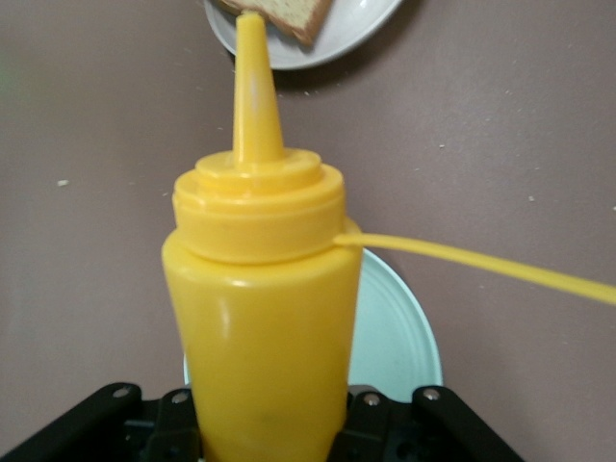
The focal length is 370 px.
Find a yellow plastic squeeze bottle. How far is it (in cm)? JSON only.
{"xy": [262, 283], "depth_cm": 7.8}
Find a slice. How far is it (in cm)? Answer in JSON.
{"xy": [298, 18], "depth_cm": 29.4}
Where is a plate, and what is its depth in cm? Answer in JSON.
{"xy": [353, 19], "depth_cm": 28.8}
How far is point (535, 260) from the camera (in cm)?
23.5
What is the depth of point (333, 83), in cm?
30.2
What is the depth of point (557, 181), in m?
0.235
